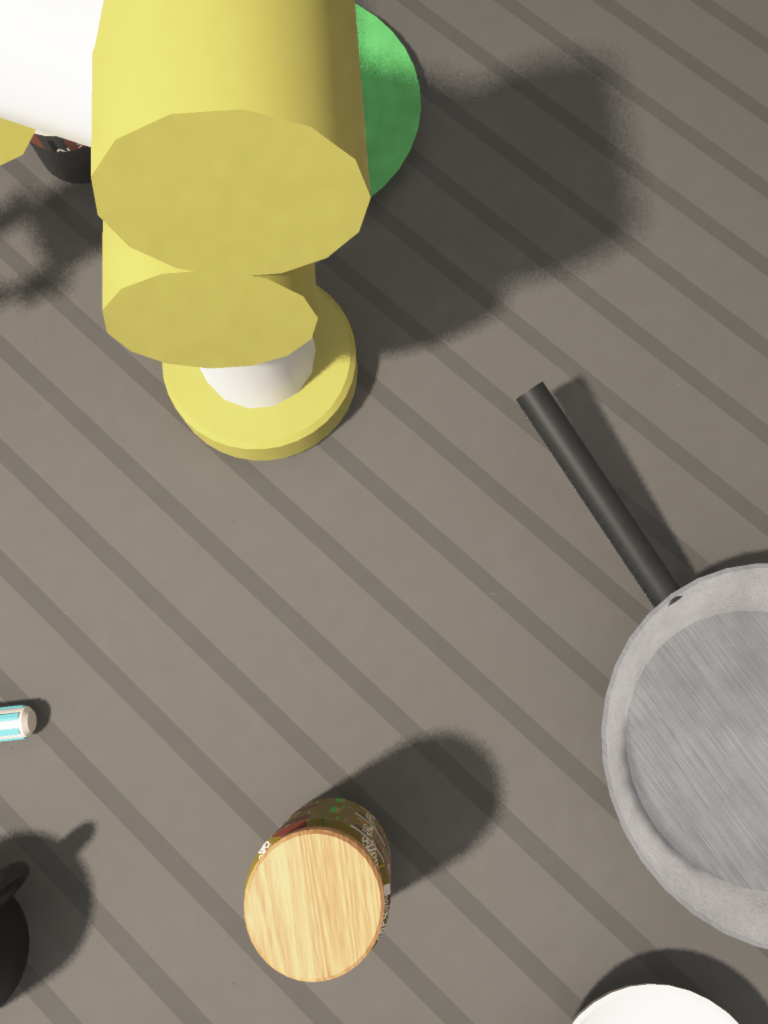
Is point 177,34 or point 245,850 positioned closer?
point 177,34

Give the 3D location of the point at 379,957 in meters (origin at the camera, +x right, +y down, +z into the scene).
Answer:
(-0.003, 0.292, 0.535)

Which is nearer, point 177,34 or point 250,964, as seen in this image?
point 177,34

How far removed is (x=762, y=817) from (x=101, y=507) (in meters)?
0.51

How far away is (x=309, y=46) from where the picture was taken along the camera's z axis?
29.7cm

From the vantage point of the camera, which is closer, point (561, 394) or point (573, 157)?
point (561, 394)

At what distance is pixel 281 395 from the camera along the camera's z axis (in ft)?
1.90

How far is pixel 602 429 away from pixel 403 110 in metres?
0.31

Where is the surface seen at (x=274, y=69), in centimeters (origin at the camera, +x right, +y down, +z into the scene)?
(-3.8, -15.5, 28.6)

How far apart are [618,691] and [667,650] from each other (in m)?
0.06

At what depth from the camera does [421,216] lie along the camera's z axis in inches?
26.14

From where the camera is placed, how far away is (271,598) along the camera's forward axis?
591 mm

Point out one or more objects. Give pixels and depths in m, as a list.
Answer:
- jar [320, 891]: 0.420 m

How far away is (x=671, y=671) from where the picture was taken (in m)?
0.57

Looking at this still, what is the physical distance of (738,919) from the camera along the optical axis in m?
0.51

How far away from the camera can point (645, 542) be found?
54.8cm

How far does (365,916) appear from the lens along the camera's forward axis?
0.42 m

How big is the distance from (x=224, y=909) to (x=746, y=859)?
1.145 ft
